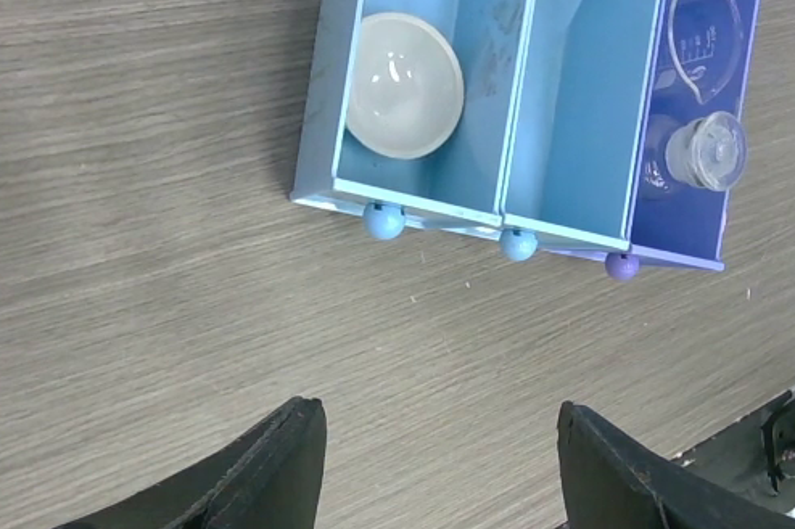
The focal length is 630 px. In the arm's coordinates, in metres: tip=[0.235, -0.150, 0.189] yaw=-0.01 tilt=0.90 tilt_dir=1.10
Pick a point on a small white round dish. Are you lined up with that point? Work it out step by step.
Small white round dish: at (407, 74)
Going straight down, the gripper lands at: (261, 336)
Offset right in the picture ≈ 0.063 m
Offset up in the picture ≈ 0.123 m
Picture right, in the arm's axes = (cos(yaw), sin(yaw)) = (cos(-0.01), sin(-0.01)) = (1.000, -0.010)
Picture up, in the arm's axes = (-sin(yaw), cos(yaw)) = (0.010, 1.000)
Move = offset right × picture right + offset up × picture up = 0.063 × (1.000, -0.010) + 0.123 × (0.010, 1.000) = (0.064, 0.122) m
New position = tip + move = (0.235, -0.150) + (0.064, 0.122) = (0.299, -0.028) m
Length of the move = √(0.064² + 0.122²) = 0.138 m
Lined up (within 0.02 m)? 0.138 ≥ 0.02, so no
